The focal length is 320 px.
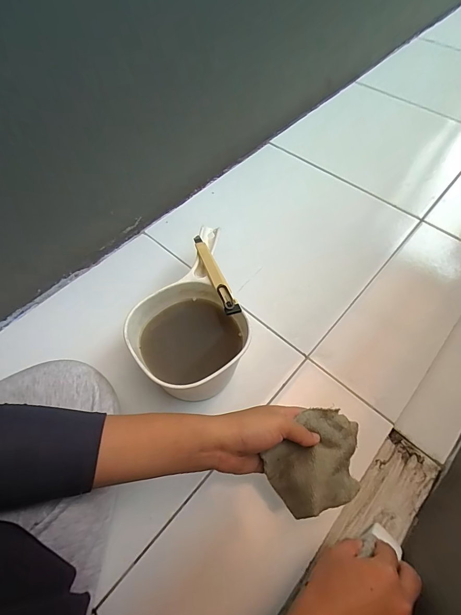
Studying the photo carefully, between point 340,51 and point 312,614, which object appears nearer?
point 312,614

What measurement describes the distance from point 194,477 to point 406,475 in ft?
0.94

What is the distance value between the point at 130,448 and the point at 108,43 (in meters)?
0.30

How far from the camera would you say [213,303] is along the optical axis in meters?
0.47

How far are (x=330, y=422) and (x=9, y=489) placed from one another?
0.989 ft

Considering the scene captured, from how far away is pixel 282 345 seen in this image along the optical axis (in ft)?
1.70

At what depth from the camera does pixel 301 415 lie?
33.9 centimetres

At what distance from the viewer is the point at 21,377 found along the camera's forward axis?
365 mm

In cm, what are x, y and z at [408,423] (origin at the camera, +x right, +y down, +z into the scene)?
(25.9, 16.8, 46.9)

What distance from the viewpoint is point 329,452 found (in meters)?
0.32

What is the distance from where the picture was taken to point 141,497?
40.7 cm

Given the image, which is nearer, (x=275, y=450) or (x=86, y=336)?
(x=275, y=450)

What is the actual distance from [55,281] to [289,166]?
21.38 inches

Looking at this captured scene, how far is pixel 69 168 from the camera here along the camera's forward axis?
0.43 meters

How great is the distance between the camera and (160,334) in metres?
0.49

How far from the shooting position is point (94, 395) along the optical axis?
0.36 m

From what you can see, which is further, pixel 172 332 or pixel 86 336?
pixel 86 336

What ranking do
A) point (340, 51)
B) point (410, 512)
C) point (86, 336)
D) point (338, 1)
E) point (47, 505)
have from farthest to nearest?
point (340, 51) > point (338, 1) > point (86, 336) > point (410, 512) > point (47, 505)

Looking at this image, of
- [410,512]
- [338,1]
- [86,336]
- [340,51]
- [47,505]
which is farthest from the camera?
[340,51]

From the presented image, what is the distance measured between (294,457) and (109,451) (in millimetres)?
181

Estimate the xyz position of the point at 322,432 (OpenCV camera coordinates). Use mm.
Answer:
(95, 129, 331)

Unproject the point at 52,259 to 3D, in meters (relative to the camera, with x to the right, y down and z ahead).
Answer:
(-0.296, -0.080, 0.535)

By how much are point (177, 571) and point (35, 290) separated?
46.0cm
